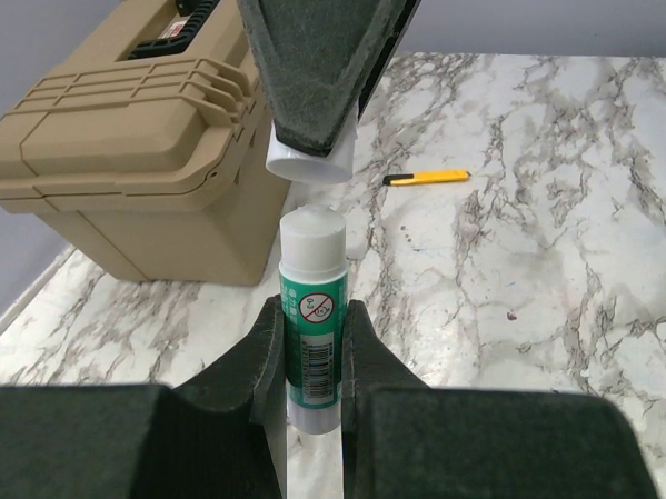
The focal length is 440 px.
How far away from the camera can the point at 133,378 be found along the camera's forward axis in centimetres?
46.0

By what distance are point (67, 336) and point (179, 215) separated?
258 millimetres

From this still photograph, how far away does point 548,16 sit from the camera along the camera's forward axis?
64.1 cm

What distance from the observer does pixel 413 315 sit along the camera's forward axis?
434 millimetres

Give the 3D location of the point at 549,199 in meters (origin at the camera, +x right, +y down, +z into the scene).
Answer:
(0.244, -0.056, 0.484)

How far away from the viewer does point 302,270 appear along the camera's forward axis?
4.49 inches

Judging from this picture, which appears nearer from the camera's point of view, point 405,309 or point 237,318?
point 405,309

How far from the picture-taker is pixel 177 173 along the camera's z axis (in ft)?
1.119

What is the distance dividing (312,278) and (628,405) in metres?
0.354

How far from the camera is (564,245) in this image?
44.5 centimetres

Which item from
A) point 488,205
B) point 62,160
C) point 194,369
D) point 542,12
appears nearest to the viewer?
point 62,160

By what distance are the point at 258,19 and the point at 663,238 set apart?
0.481 m

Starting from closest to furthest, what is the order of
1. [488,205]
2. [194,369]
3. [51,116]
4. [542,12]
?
[51,116] < [194,369] < [488,205] < [542,12]

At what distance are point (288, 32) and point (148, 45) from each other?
0.417 m

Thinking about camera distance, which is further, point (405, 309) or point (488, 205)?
point (488, 205)

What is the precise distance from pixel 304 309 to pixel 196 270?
39.1 cm

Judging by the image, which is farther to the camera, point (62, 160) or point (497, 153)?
point (497, 153)

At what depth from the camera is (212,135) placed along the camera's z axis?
0.365m

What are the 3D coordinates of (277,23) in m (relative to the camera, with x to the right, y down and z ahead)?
(-0.012, -0.047, 0.092)

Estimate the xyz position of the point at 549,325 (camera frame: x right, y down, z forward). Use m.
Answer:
(0.201, 0.070, 0.397)

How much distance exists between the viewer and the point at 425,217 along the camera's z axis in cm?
50.7

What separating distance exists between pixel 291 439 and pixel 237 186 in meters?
0.352

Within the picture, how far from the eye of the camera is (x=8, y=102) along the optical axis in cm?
54.0
